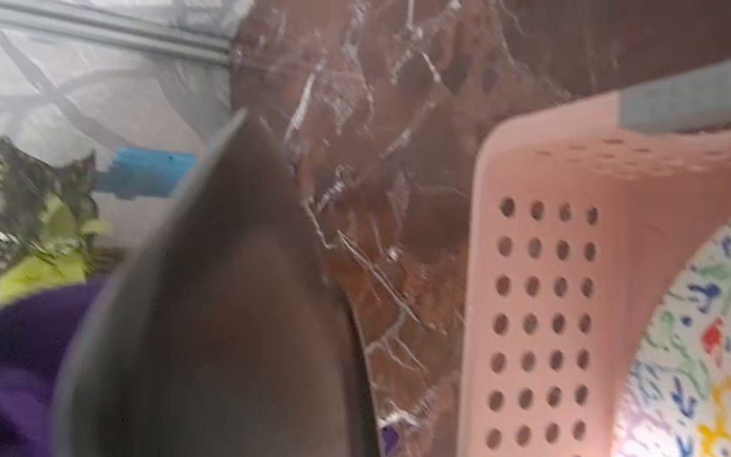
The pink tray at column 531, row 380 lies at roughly 25 centimeters from the camera.
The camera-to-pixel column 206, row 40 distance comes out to 85 centimeters.
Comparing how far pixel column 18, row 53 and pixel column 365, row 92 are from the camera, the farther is pixel column 18, row 53.
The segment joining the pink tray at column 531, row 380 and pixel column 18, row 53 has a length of 77 centimeters.
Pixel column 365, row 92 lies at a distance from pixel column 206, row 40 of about 45 centimeters.
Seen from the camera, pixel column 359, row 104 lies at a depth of 50 centimeters.
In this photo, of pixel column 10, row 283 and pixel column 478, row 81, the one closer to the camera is pixel column 478, row 81.
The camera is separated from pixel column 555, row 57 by 32 centimeters.
